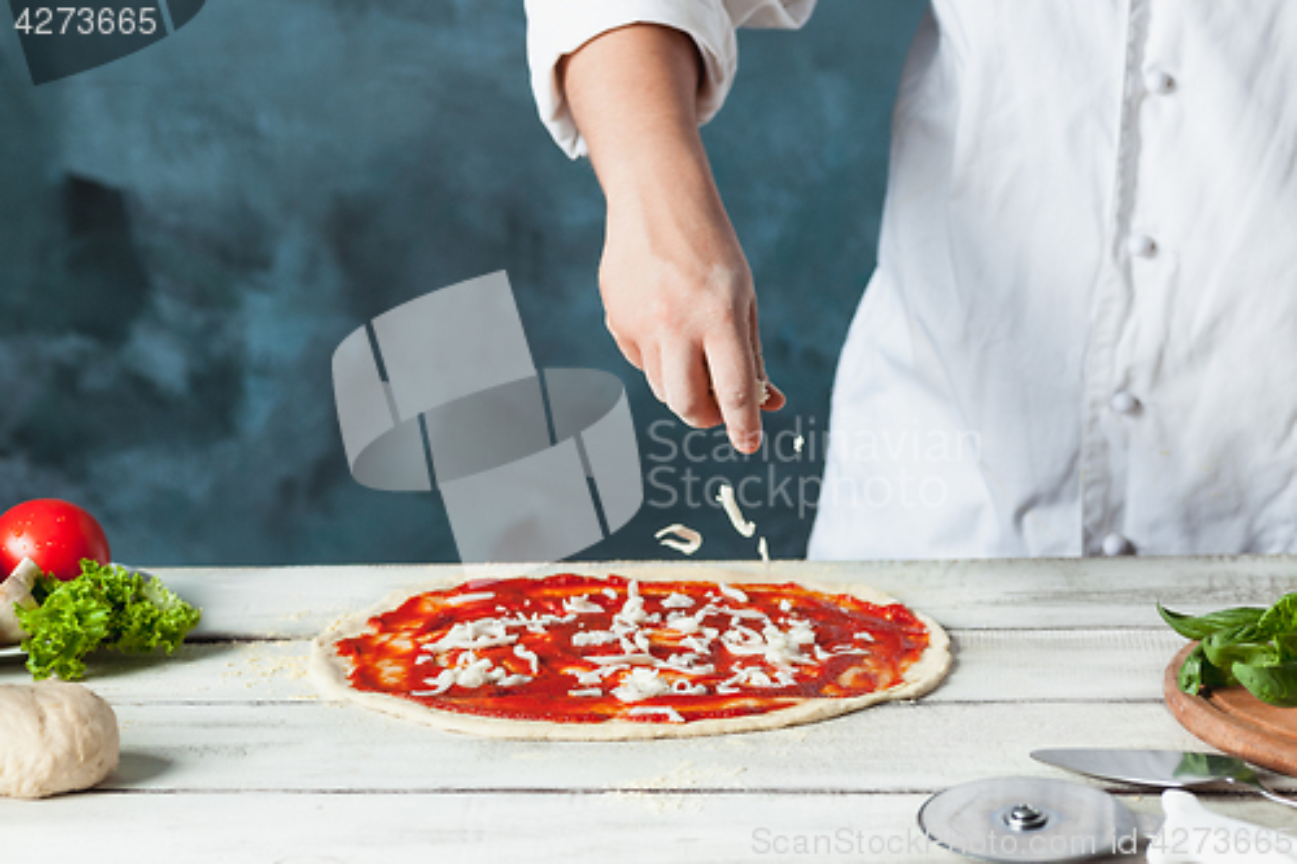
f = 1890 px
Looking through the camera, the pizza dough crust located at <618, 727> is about 36.3 inches away.
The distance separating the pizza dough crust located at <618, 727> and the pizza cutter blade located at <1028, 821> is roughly 8.2 inches.
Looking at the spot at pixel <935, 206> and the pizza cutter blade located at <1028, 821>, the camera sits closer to the pizza cutter blade located at <1028, 821>.
